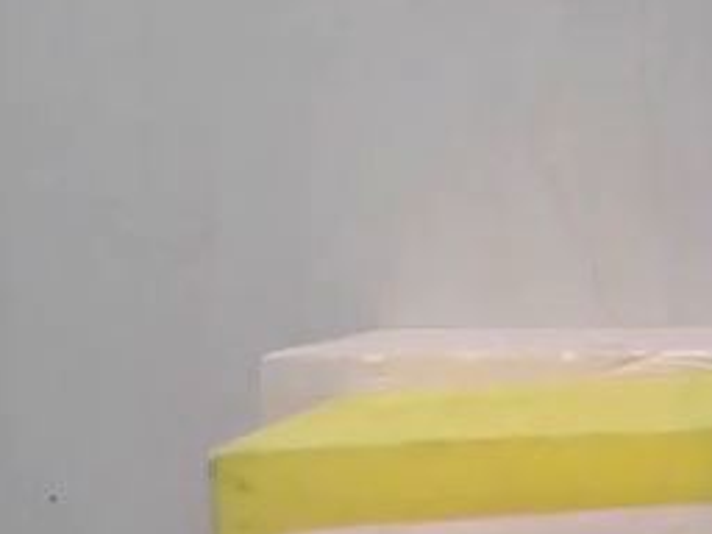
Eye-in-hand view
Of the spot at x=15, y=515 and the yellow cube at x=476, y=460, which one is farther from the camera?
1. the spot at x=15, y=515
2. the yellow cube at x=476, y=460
1

